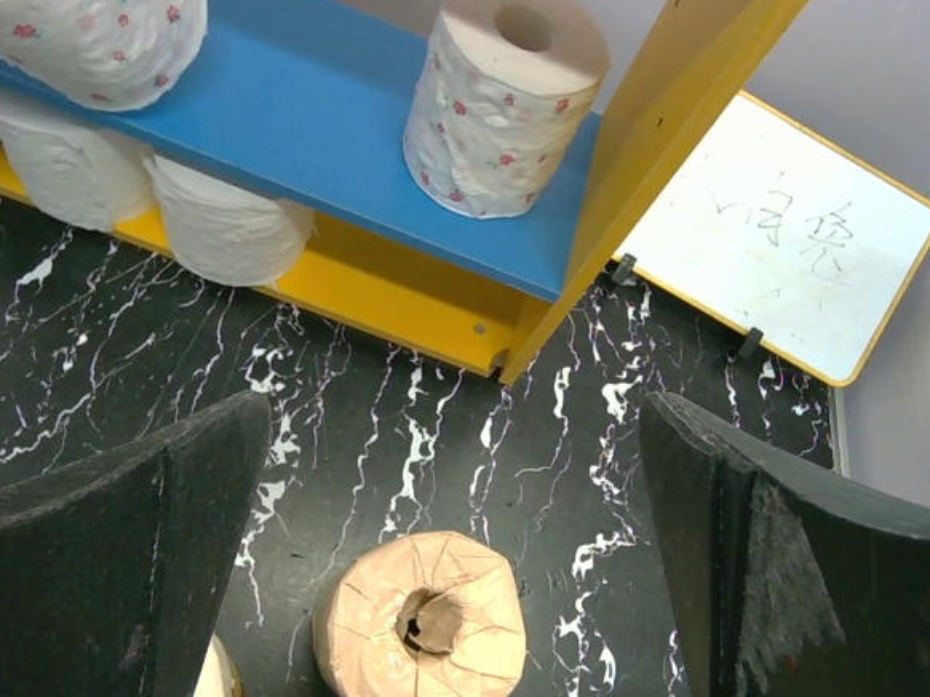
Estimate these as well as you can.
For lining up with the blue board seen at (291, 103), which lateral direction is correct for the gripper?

left

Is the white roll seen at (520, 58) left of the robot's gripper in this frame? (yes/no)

no

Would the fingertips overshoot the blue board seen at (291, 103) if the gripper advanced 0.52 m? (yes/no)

yes

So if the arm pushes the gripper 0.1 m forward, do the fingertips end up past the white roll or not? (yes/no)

no

